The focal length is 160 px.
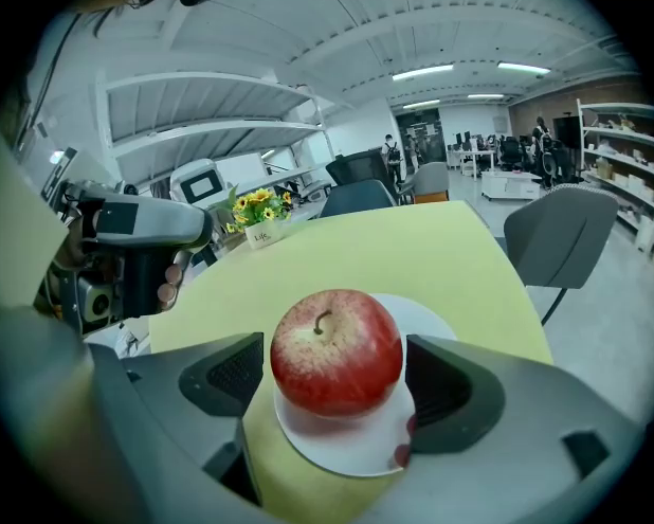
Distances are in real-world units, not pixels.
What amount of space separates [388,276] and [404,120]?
6644mm

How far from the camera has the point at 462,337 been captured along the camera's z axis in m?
0.107

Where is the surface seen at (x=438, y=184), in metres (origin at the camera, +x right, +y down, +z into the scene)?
(1.006, -0.694, 1.175)

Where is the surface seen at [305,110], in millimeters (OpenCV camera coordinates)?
(-607, -4068, 3294)

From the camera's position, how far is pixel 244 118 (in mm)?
1309

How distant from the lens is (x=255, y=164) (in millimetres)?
3744

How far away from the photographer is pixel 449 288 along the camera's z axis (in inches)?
6.15

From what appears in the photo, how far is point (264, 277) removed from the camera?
321 millimetres

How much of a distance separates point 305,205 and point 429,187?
139.1 cm

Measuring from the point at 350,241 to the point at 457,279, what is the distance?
0.709 ft

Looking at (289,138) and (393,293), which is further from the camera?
(289,138)

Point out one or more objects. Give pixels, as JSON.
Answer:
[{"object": "apple", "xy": [335, 351]}]

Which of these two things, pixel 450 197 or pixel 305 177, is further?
pixel 450 197

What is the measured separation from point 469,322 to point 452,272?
0.077 meters

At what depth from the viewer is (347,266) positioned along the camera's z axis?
263 mm

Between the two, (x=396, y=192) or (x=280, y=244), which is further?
(x=396, y=192)

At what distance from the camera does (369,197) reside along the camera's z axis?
71.4 centimetres

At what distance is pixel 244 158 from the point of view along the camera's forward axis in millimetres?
3487
